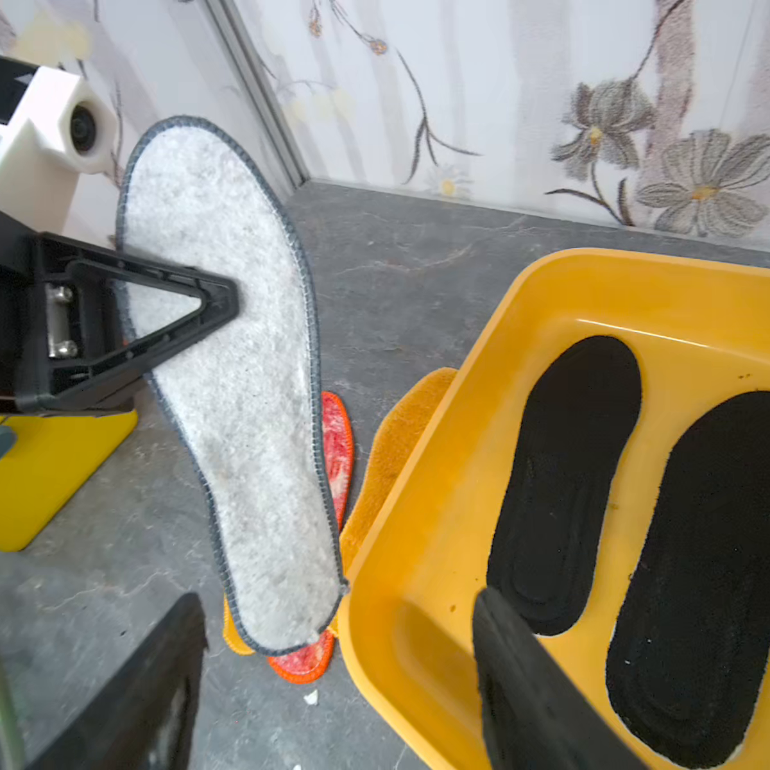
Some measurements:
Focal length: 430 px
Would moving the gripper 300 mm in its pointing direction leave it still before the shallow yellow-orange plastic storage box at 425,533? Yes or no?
No
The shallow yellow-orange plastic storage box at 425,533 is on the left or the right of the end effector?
Right, that's it.
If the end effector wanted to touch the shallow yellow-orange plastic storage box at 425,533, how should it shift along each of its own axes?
You'd move 71 mm to the right, 159 mm down and 182 mm forward.
